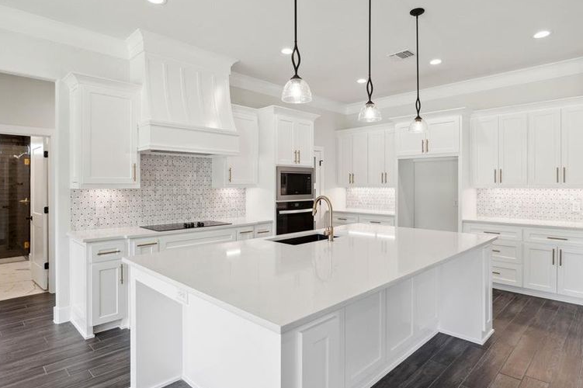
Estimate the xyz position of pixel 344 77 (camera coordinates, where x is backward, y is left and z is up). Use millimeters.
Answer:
(-4997, -752, 1660)

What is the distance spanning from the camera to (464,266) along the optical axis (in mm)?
3097

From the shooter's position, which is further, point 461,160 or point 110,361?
point 461,160

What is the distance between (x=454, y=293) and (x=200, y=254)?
7.42 ft

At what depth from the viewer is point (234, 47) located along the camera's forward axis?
3959 millimetres

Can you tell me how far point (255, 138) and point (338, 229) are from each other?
1909mm

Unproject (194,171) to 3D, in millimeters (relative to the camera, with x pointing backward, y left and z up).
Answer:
(-4551, 1220, 282)

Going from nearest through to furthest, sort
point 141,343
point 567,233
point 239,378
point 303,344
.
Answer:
point 303,344, point 239,378, point 141,343, point 567,233

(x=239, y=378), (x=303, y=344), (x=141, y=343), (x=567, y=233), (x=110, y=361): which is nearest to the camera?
(x=303, y=344)

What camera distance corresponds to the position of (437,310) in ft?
10.6

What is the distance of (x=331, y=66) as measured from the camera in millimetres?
4545

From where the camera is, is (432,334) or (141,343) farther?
(432,334)

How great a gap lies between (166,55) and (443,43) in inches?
117

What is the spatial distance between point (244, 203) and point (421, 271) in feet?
11.4

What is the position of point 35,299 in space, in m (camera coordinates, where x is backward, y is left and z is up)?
(-4.39, 3.03, -1.25)

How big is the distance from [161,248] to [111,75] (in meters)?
1.90

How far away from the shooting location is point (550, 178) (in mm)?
4221

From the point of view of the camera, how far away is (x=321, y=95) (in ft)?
19.7

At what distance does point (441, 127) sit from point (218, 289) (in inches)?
170

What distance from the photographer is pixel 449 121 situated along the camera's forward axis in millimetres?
4807

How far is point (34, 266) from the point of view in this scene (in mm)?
5174

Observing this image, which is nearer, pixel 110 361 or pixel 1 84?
pixel 110 361

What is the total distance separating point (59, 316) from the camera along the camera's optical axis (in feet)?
12.0
